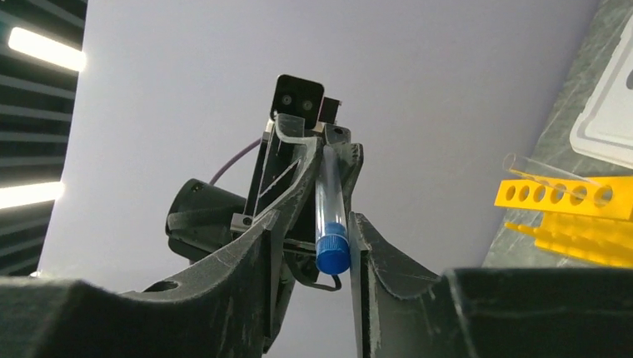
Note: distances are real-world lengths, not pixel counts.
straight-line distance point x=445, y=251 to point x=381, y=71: 36.2cm
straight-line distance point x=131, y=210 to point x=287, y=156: 61.4cm
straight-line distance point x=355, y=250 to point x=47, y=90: 356.4cm
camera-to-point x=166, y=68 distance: 69.0cm
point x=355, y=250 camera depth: 11.9cm
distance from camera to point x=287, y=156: 25.0cm
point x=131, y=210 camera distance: 74.4cm
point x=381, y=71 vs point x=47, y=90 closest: point x=381, y=71
